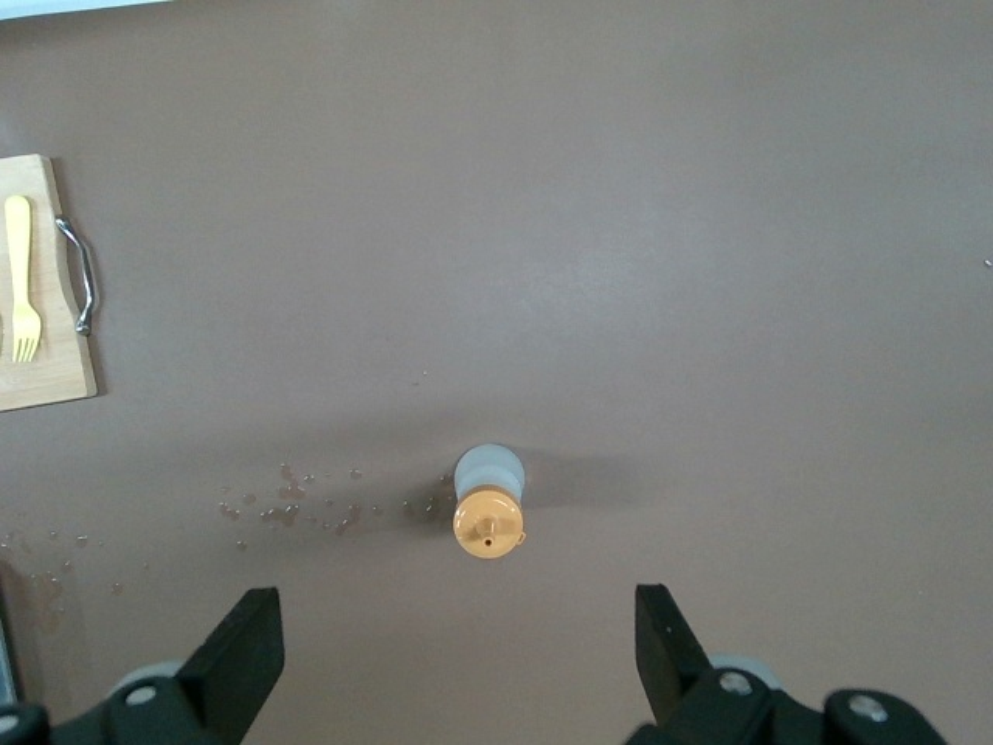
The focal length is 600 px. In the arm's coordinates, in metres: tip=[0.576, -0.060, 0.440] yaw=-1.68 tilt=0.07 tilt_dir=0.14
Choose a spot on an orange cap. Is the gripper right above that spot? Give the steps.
Orange cap: pixel (489, 503)
Going straight down, the gripper lands at: (492, 410)
Error right in the image ≈ 0.000 m
Error up in the image ≈ -0.053 m
Image right, in the arm's axes = (cos(yaw), sin(yaw)) = (cos(-1.68), sin(-1.68)) = (-0.109, -0.994)
Image up, in the arm's axes = (-sin(yaw), cos(yaw)) = (0.994, -0.109)
Move = error right × image right + error up × image up = 0.000 × (-0.109, -0.994) + (-0.053) × (0.994, -0.109) = (-0.053, 0.006) m
Goal = tip + move = (0.576, -0.060) + (-0.053, 0.006) = (0.523, -0.054) m
Distance to move = √((-0.053)² + 0.006²) = 0.053 m
Lined up (within 0.02 m)? 0.053 ≥ 0.02, so no
